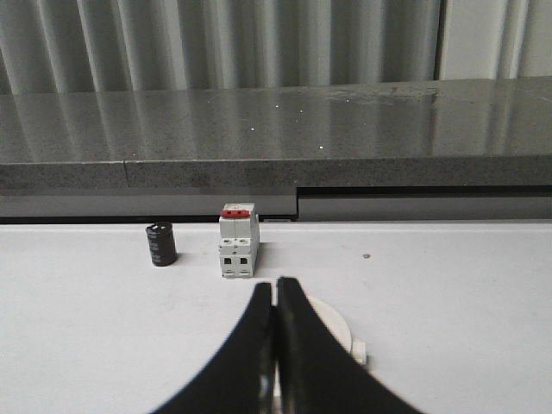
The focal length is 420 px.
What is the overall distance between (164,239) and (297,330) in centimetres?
42.9

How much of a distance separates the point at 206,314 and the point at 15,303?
210 mm

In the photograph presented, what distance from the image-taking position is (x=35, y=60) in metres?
1.129

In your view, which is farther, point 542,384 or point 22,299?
point 22,299

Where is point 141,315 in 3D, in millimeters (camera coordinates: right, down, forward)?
(-131, 118, 426)

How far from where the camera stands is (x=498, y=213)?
0.571m

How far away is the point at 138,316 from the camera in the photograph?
425mm

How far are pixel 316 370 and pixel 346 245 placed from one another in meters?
0.465

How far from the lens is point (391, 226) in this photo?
1.868 feet

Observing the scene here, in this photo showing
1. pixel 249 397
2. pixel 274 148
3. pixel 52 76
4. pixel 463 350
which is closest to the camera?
pixel 249 397

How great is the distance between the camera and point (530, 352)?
1.164ft

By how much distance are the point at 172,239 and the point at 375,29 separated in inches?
28.99

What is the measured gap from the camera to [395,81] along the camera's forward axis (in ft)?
3.453

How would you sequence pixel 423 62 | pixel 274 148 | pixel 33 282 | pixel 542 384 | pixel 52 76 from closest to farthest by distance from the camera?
pixel 542 384 → pixel 33 282 → pixel 274 148 → pixel 423 62 → pixel 52 76

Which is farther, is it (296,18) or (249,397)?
(296,18)

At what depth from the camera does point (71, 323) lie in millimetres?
420

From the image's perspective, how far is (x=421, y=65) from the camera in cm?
102.5

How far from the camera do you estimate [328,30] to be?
1001mm

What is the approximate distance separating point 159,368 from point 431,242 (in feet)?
1.132

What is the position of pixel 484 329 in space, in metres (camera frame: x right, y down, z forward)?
(0.189, 0.118, 0.384)

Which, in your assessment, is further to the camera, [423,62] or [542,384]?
[423,62]

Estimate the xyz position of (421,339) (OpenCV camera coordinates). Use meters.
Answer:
(0.130, 0.125, 0.376)

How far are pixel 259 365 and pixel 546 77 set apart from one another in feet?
3.826
